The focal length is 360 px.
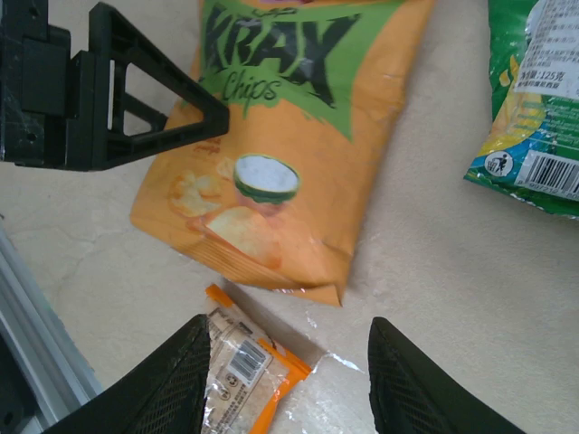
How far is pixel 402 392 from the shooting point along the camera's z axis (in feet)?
0.234

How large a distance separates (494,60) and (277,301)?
17.4 cm

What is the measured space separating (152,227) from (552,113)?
0.724ft

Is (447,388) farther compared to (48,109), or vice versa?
(48,109)

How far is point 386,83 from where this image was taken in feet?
0.588

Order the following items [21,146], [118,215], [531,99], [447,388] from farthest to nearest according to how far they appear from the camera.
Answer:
[118,215] → [531,99] → [21,146] → [447,388]

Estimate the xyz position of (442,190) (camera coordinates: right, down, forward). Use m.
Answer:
(0.082, -0.013, 0.188)

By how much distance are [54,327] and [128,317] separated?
7.7cm

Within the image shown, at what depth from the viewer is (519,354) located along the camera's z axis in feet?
0.543

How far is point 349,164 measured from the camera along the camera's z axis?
18.5 centimetres

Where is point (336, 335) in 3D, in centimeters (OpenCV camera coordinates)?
(2.7, 6.7, 19.7)

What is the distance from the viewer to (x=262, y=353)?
19.1 centimetres

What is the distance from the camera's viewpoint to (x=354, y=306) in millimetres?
196

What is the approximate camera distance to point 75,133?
138 millimetres

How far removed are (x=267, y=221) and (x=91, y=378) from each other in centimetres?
18.7

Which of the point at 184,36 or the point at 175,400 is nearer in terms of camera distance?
the point at 175,400

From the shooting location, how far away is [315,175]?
0.184m
